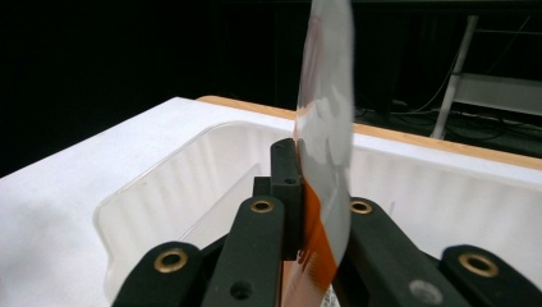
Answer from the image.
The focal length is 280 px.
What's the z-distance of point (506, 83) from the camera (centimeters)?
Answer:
123.2cm.
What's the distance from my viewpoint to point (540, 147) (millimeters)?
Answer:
1406mm.
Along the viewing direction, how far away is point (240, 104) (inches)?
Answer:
20.3in.
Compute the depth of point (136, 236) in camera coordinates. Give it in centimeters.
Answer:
17.6cm.
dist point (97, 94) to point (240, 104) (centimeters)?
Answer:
74.1cm.
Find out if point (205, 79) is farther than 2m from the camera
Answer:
Nope.
